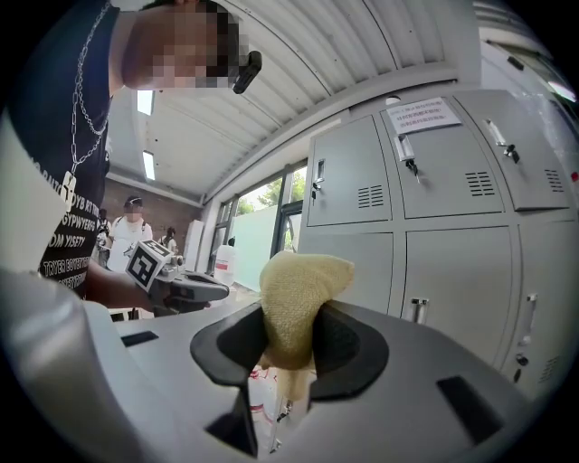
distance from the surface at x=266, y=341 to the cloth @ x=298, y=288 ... 5 cm
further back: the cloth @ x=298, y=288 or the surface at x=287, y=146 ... the surface at x=287, y=146
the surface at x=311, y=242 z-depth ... 43 cm
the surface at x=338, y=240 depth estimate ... 37 cm
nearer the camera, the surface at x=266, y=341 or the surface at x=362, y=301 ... the surface at x=266, y=341
